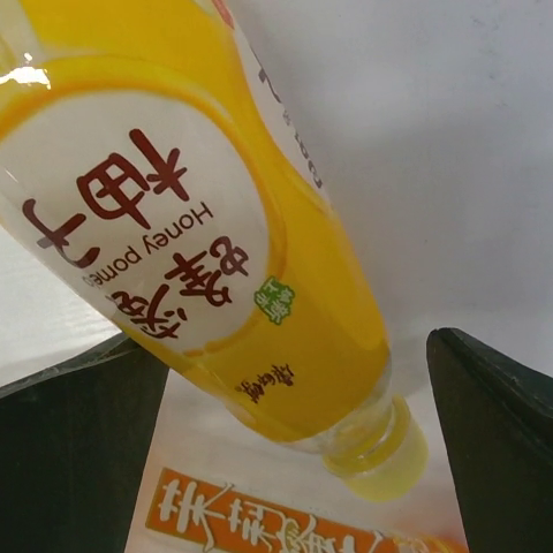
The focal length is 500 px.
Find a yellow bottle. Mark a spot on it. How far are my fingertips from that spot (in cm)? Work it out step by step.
Where the fingertips would meet: pixel (296, 335), depth ≈ 14.9 cm
Yellow bottle: pixel (93, 108), depth ≈ 7.7 cm
Ahead = object depth - fingertip depth = 7.7 - 14.9 = -7.2 cm
Right of the fingertips ≈ -3.0 cm
Down from the fingertips ≈ -4.4 cm
Distance = √(ahead² + right² + down²) = √((-7.2)² + (-3.0)² + (-4.4)²) = 9.0 cm
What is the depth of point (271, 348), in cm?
10.8
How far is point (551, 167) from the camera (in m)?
0.147
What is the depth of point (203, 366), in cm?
10.7
